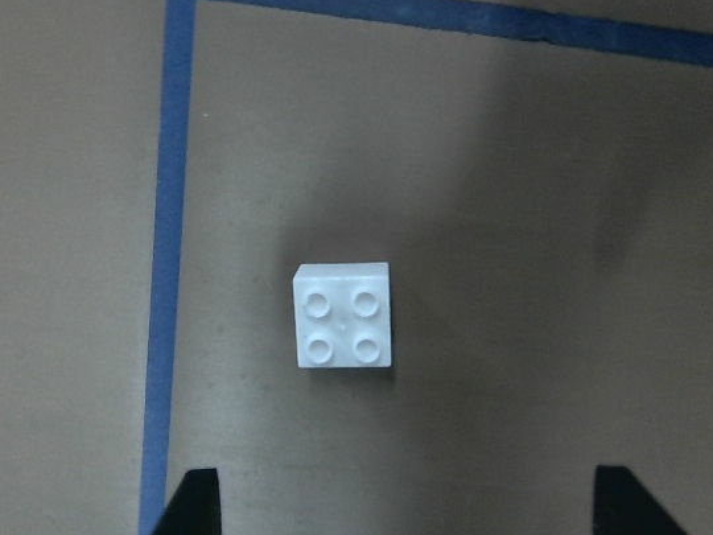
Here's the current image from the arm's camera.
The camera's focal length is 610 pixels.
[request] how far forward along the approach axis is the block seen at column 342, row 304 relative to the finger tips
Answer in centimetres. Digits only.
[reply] 3.1
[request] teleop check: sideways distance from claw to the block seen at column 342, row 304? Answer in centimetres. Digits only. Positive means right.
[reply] -1.9
